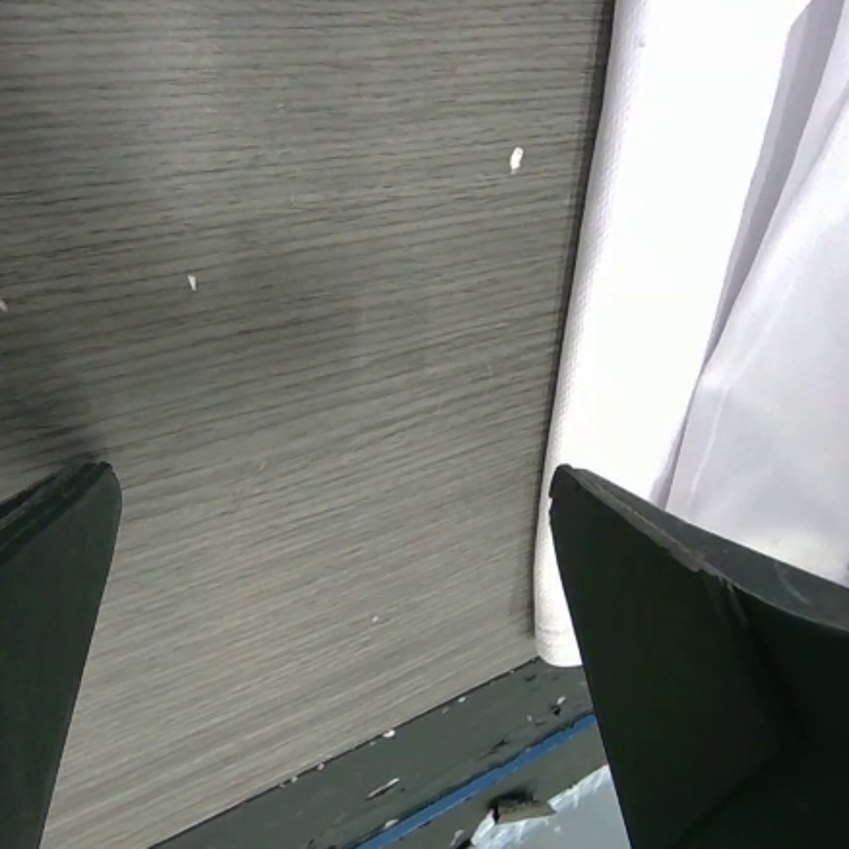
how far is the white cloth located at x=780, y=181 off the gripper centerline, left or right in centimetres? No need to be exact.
13 cm to the right, more or less.
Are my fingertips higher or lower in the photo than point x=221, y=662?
In the photo, the fingertips appear higher than point x=221, y=662.
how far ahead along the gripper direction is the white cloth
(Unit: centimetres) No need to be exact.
11 cm from the fingertips.
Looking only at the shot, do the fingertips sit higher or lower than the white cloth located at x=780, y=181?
In the shot, the fingertips appear lower than the white cloth located at x=780, y=181.
